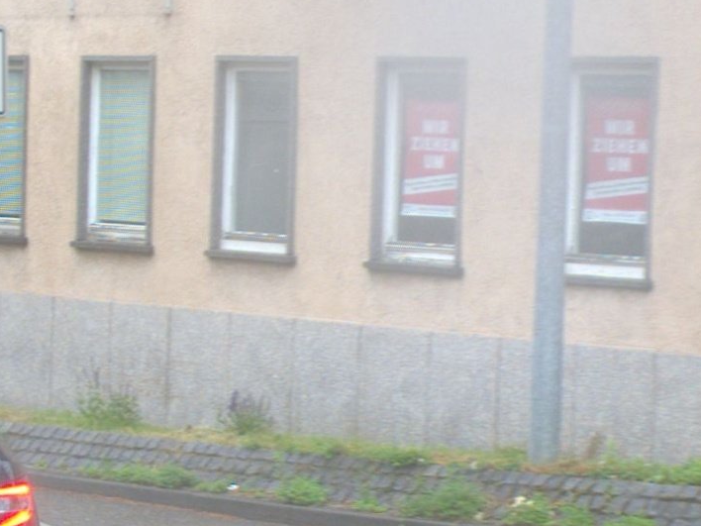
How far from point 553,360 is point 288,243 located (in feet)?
9.76

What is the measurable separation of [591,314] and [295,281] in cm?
635

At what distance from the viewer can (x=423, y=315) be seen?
24658mm

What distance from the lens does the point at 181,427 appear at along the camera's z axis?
22914 millimetres

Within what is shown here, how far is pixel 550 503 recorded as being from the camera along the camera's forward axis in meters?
18.5

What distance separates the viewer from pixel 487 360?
24.0 m

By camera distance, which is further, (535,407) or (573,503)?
(535,407)

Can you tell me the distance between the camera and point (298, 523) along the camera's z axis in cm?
1984

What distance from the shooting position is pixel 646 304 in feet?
75.3

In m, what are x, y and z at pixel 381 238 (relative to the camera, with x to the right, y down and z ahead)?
(0.23, -0.18, 24.98)

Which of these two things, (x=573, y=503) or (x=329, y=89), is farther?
(x=329, y=89)

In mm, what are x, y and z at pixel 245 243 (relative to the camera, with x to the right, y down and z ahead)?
(-814, -152, 26099)

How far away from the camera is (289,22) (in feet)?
84.4

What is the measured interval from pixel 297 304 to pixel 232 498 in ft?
17.9

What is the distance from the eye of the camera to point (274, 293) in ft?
84.8

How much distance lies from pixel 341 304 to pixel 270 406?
2.48 meters

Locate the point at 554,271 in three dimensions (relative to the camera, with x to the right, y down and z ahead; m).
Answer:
(1.41, 0.06, 23.58)

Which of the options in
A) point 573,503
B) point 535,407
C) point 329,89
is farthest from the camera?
point 329,89

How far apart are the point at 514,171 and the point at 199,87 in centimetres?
363

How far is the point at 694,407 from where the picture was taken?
22606 mm

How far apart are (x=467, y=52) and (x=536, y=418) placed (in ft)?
8.73

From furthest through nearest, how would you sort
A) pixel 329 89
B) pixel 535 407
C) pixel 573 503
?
pixel 329 89 → pixel 535 407 → pixel 573 503
